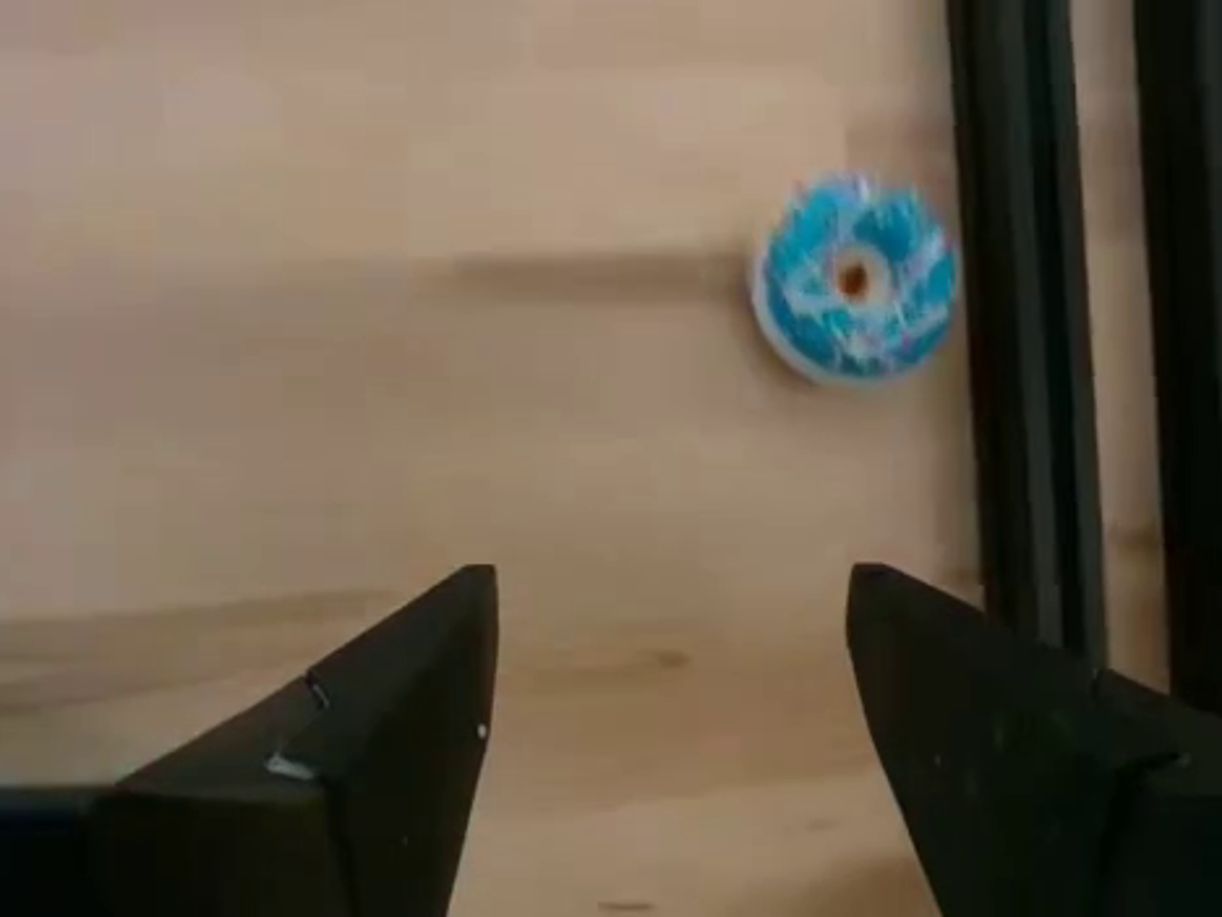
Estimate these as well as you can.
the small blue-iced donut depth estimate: 20 cm.
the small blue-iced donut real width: 5 cm.
